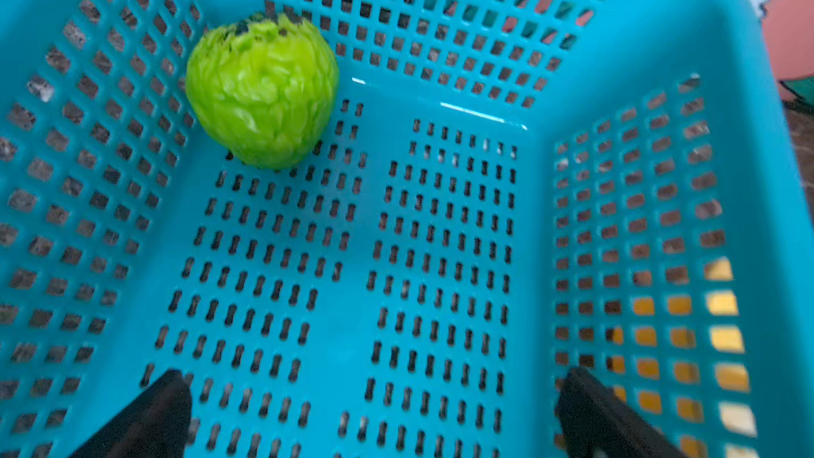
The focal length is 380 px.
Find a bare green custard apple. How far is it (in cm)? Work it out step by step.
Position in the image: (262, 79)
Edges: (221, 144), (308, 21)
Apparent span = √((308 − 221)² + (144 − 21)²) = 151 px
Actual span ≈ 6.4 cm
Distance = focal length × actual span ÷ apparent span = 380 × 6.4 ÷ 151 = 16.1 cm
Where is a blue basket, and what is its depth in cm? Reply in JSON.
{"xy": [545, 178], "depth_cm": 22.3}
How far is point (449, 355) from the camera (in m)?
0.186
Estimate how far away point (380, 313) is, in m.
0.193
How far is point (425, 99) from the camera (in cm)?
23.6
